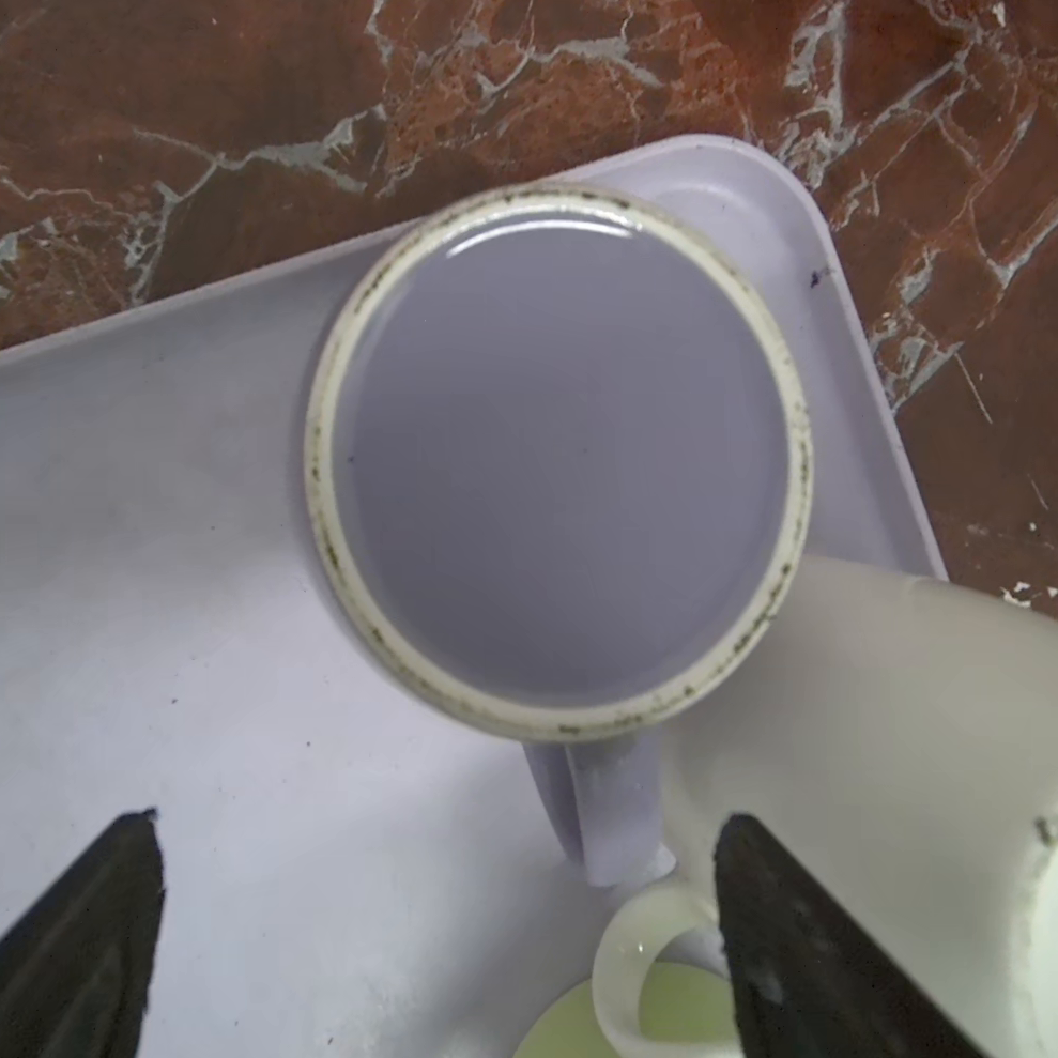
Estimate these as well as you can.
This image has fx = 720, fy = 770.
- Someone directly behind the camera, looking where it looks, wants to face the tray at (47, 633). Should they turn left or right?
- left
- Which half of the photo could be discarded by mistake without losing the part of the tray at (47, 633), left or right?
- right
